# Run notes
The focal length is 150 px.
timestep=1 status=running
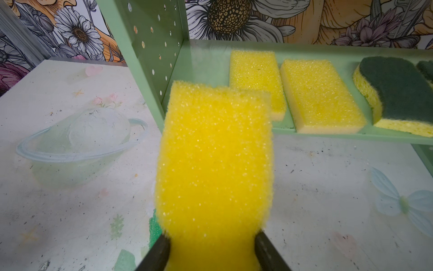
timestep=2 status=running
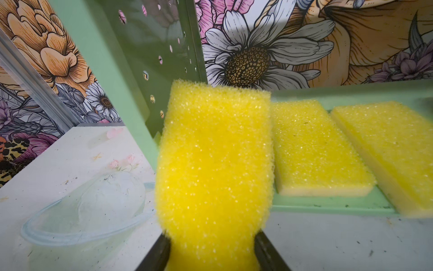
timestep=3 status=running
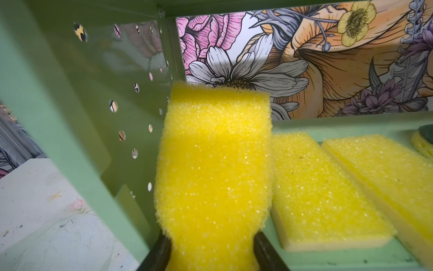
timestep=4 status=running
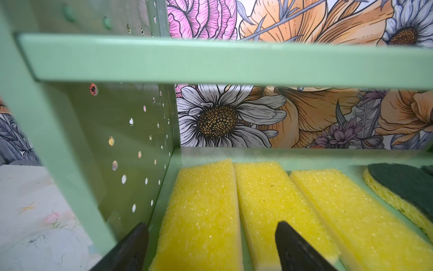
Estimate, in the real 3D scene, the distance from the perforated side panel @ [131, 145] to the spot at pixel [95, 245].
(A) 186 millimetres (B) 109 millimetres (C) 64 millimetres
C
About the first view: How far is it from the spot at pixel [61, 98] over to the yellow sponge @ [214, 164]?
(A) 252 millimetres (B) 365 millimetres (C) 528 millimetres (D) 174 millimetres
C
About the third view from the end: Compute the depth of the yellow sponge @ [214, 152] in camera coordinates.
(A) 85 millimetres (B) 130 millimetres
A
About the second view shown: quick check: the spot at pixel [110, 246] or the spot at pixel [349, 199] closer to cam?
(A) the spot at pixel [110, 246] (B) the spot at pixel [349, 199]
B
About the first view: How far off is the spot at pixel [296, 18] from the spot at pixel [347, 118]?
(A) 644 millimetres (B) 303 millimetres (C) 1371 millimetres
B
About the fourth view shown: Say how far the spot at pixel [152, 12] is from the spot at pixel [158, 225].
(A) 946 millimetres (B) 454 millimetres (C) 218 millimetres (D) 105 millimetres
C
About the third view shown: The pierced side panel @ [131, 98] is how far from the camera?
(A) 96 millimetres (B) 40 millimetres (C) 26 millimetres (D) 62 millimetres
A
